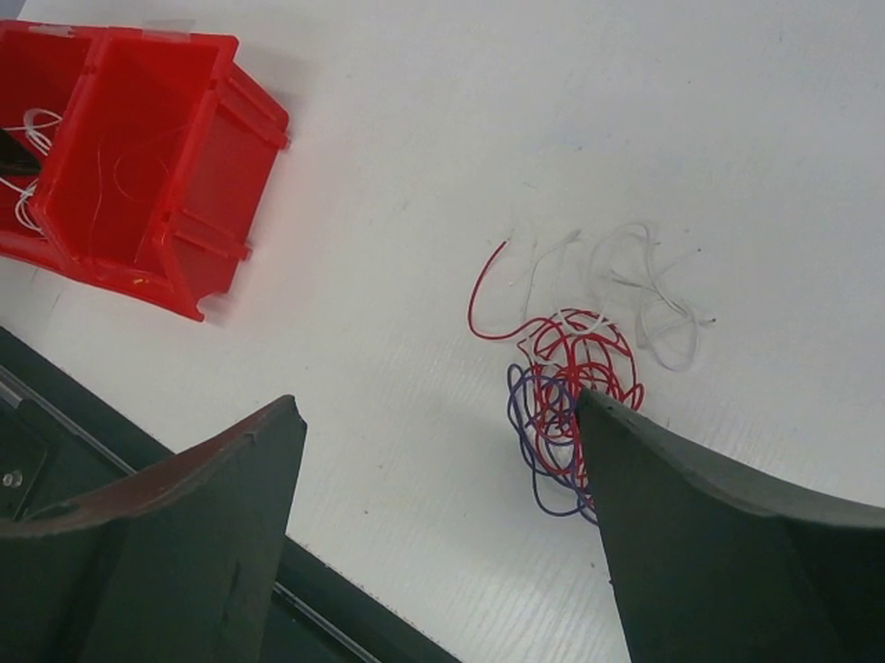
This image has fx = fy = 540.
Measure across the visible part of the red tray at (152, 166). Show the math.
Actual size ≈ 18.0 cm
Edge pixels: (130, 295), (147, 31)
Apparent size = √((147 − 130)² + (295 − 31)²) = 265 px
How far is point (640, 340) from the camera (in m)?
0.298
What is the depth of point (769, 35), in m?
0.306
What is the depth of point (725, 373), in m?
0.282
